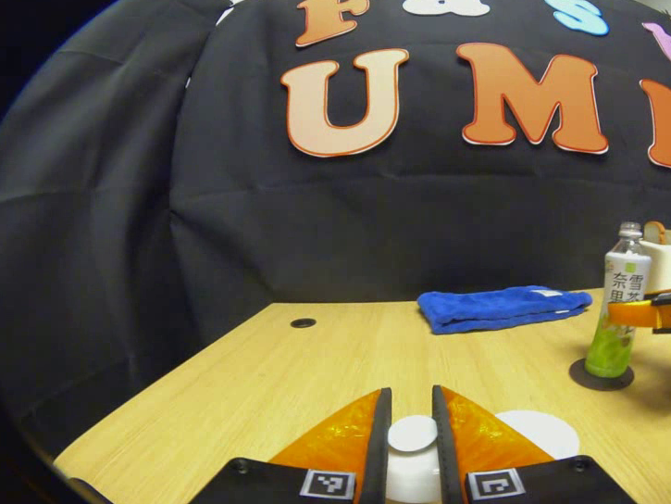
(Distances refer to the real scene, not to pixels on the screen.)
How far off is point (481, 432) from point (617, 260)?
29.0cm

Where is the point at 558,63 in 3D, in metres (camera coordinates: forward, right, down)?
(0.435, 0.502, -0.563)

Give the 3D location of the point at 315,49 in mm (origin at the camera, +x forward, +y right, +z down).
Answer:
(640, -101, -627)

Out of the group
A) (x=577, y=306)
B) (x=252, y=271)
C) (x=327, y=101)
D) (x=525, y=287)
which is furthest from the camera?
(x=252, y=271)

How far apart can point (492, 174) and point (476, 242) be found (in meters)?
0.185

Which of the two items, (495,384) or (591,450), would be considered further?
(495,384)

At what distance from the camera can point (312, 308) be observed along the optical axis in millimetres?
735

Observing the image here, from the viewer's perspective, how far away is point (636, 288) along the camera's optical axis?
0.194 m

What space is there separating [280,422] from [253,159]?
671 millimetres

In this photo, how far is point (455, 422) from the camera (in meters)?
0.096

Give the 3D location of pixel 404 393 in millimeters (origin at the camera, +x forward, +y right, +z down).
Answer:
(331, 80, 205)

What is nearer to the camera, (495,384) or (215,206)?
(495,384)

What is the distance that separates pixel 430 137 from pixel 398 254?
321 mm

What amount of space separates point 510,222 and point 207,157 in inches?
30.89

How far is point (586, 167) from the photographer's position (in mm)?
488

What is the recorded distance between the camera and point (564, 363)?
0.988 ft

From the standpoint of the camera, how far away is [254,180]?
732 millimetres

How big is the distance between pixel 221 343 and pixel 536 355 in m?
0.570

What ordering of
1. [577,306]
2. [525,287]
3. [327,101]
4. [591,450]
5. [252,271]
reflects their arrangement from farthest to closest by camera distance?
[252,271] → [327,101] → [525,287] → [577,306] → [591,450]

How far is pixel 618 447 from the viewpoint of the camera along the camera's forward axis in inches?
4.51

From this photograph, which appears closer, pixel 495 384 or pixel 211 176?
pixel 495 384

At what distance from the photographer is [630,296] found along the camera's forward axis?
19.9cm

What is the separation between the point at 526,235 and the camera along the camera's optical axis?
0.583 m
